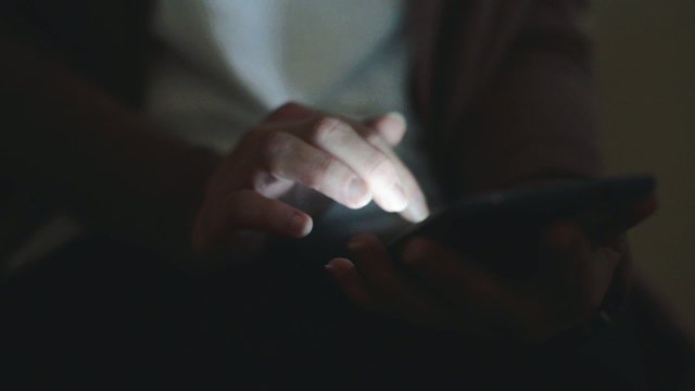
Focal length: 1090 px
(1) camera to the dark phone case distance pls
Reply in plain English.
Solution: Depth: 0.549 m.
